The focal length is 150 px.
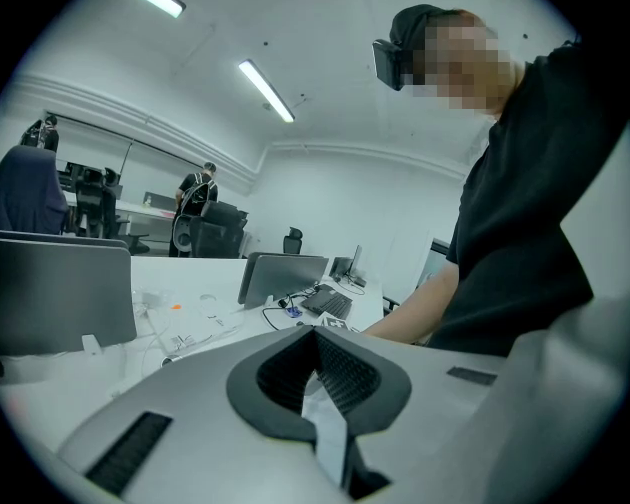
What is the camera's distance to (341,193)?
2.757m

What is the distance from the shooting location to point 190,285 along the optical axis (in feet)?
1.893

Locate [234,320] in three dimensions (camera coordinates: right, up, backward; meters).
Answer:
(-0.295, -0.252, -0.489)

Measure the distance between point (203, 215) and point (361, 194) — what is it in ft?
8.092

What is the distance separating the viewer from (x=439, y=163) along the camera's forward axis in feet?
5.657

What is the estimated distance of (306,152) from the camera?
9.609 ft

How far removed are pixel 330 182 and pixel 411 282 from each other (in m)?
2.352

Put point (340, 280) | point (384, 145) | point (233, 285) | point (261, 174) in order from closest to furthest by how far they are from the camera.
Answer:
point (233, 285) → point (340, 280) → point (384, 145) → point (261, 174)

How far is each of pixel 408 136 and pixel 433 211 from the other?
1.439 m

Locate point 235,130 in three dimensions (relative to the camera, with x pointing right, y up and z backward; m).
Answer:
(-1.710, 2.636, -2.521)

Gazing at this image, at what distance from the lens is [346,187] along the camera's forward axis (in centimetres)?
272.1

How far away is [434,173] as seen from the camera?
81.78 inches

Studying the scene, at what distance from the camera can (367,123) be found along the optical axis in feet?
7.205

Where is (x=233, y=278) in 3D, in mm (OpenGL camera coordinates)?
(-492, -161, -842)

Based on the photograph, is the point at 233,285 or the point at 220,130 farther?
the point at 220,130

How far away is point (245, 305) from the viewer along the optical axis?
0.565 m

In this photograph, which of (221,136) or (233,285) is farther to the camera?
(221,136)

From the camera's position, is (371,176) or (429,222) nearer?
(429,222)

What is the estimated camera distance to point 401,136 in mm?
2156

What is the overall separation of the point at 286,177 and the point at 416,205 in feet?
9.093

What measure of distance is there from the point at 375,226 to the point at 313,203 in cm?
130.0

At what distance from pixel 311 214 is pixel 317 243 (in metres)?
0.609

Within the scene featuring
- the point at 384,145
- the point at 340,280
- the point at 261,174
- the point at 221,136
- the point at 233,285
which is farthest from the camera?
the point at 261,174
